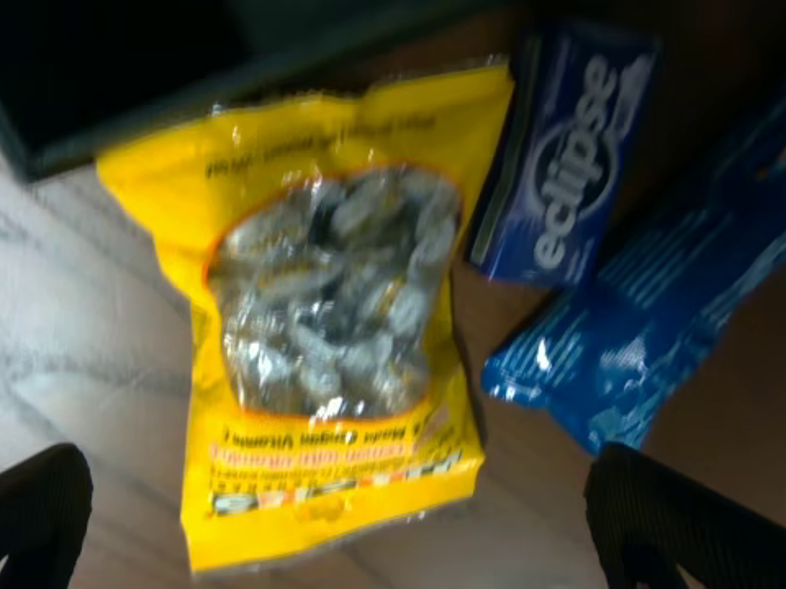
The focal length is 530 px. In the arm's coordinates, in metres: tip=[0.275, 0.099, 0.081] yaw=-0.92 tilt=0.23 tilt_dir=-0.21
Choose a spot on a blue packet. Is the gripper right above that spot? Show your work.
Blue packet: at (585, 62)
Going straight down, the gripper lands at: (293, 353)
Offset right in the image ≈ 0.084 m
Offset up in the image ≈ 0.081 m
Image right, in the arm's axes = (cos(yaw), sin(yaw)) = (cos(-0.92), sin(-0.92)) = (0.606, -0.796)
Image up, in the arm's axes = (-sin(yaw), cos(yaw)) = (0.796, 0.606)
Move = offset right × image right + offset up × image up = 0.084 × (0.606, -0.796) + 0.081 × (0.796, 0.606) = (0.115, -0.018) m
Target = tip + move = (0.275, 0.099) + (0.115, -0.018) = (0.390, 0.081) m
Length of the move = √(0.115² + (-0.018)²) = 0.116 m
Lined up (within 0.02 m)? 0.116 ≥ 0.02, so no
